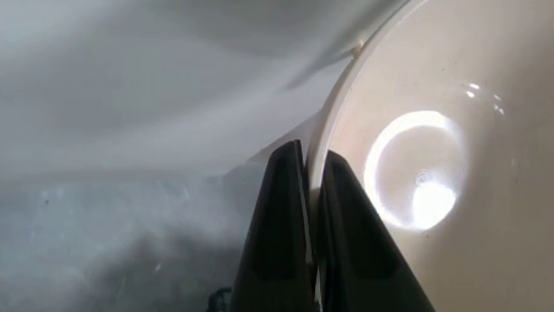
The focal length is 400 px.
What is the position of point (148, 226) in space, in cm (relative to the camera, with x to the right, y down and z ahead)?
(-24.4, 13.4, 75.4)

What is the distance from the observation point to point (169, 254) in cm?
75.9

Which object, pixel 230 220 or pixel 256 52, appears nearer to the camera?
pixel 256 52

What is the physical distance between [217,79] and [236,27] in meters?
0.07

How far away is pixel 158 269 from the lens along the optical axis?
0.75 metres

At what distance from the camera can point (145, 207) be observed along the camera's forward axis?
759 millimetres

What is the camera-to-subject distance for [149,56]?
241 millimetres

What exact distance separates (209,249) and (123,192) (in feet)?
0.65

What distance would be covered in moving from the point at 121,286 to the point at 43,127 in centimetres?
46.1

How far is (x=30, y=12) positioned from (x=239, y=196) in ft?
2.22

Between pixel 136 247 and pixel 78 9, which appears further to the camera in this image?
pixel 136 247

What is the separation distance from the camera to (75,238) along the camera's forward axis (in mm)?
699

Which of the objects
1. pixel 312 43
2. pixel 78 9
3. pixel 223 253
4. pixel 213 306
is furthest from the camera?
pixel 223 253

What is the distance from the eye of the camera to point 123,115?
339mm

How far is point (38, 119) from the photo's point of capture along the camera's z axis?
0.32 m

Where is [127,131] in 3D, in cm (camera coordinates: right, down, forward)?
(-14.3, -2.3, 38.4)

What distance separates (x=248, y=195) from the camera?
0.85 meters

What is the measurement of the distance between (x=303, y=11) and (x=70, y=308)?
26.92 inches

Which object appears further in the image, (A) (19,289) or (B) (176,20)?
(A) (19,289)

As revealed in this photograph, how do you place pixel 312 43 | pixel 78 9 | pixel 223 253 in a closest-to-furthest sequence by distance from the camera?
pixel 78 9 → pixel 312 43 → pixel 223 253

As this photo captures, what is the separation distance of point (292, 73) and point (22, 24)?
17.1 centimetres

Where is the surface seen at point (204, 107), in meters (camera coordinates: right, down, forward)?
(-0.062, -0.041, 0.349)

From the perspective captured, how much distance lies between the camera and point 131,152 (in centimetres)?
47.2
